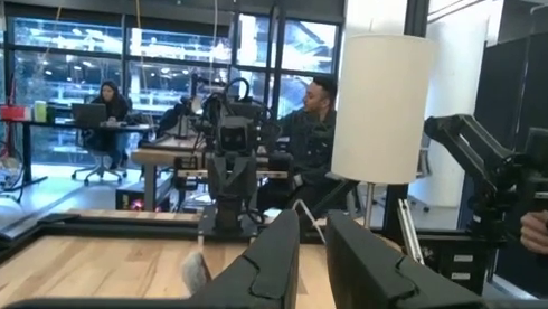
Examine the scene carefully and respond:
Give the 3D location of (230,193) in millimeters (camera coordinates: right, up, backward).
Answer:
(-64, -58, -544)

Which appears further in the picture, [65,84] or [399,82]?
[65,84]

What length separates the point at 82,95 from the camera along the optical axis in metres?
4.41

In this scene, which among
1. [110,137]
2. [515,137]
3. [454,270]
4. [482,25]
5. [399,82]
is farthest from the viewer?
[110,137]

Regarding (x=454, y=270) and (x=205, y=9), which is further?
(x=205, y=9)

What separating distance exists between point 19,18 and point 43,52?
0.46m

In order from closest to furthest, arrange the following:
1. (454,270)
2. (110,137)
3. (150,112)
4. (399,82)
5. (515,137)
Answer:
1. (399,82)
2. (454,270)
3. (515,137)
4. (110,137)
5. (150,112)

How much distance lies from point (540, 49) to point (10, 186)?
477.7cm

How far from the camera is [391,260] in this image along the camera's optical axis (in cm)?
7.2

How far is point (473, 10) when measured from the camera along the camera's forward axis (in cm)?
376.3

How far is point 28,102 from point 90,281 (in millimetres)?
4696

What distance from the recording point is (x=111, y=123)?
12.908 feet

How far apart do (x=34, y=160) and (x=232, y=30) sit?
2.77 m

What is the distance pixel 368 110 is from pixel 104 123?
3.83 metres

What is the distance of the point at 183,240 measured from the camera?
0.76m

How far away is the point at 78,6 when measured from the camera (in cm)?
435.6

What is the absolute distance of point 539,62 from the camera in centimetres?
237.8

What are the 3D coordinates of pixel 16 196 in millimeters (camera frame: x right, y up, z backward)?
(-2634, -431, -3708)

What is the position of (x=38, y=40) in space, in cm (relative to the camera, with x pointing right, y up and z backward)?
(-279.6, 134.6, -435.6)

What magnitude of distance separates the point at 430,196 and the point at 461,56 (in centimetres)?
159.2

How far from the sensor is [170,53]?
4.48 metres

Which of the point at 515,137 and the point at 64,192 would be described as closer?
the point at 515,137

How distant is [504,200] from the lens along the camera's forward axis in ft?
2.70
